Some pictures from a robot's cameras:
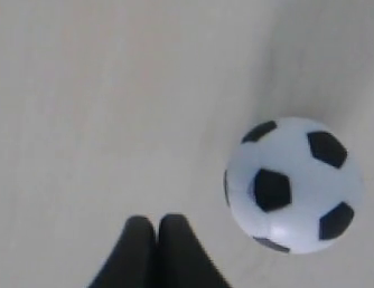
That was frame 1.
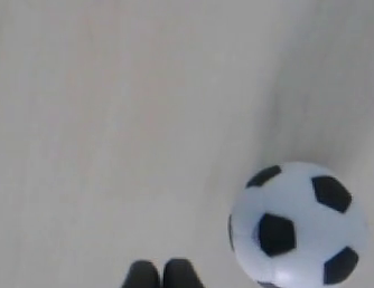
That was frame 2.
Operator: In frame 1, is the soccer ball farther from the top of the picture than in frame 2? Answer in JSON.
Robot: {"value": "no"}
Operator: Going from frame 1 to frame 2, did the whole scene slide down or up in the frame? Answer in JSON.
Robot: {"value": "down"}
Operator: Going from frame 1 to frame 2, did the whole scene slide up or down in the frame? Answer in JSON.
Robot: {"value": "down"}
